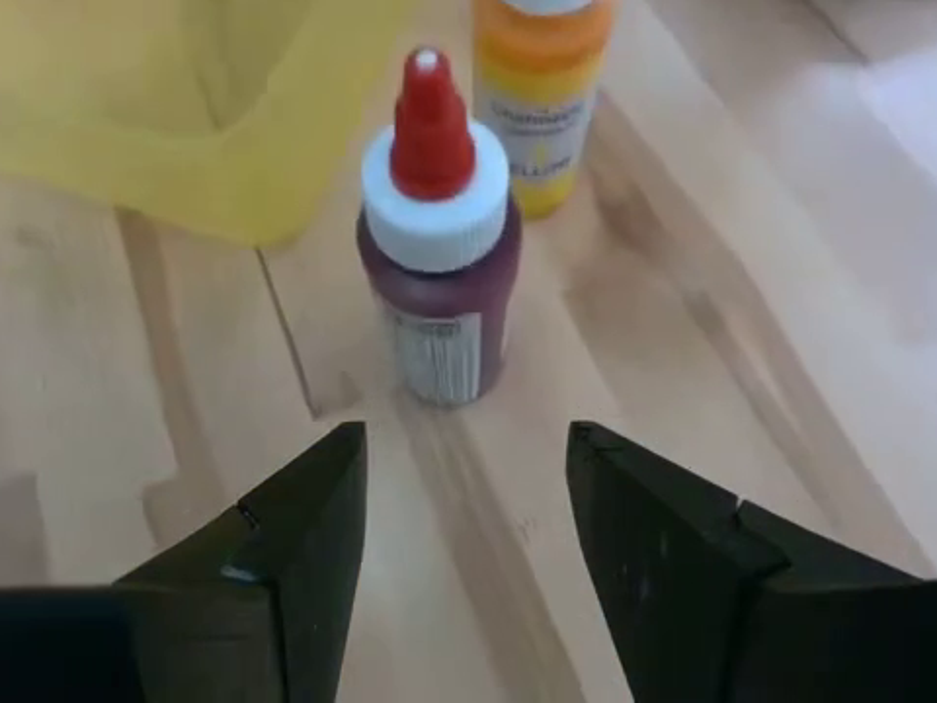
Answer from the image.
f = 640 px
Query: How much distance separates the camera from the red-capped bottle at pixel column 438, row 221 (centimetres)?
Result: 11
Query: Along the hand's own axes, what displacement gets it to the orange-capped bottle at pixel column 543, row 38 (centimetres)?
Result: 2 right, 7 up, 7 forward
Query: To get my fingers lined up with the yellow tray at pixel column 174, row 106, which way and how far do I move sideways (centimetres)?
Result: 11 left
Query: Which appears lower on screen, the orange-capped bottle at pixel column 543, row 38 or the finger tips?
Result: the finger tips
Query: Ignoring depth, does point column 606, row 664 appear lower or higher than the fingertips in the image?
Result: lower
